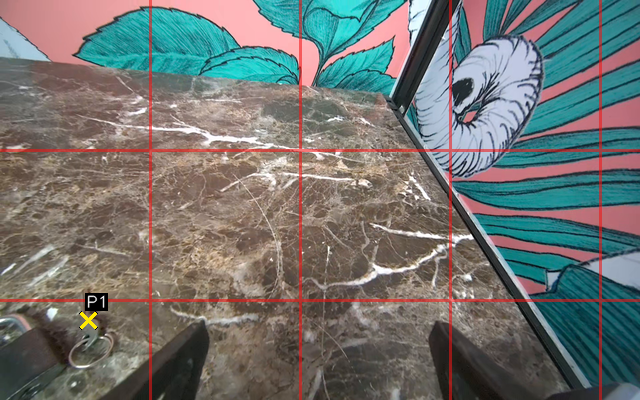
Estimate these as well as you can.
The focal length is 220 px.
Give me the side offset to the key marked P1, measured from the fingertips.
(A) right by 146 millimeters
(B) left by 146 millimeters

(B)

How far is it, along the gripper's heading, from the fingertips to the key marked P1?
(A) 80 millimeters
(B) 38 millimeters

(B)

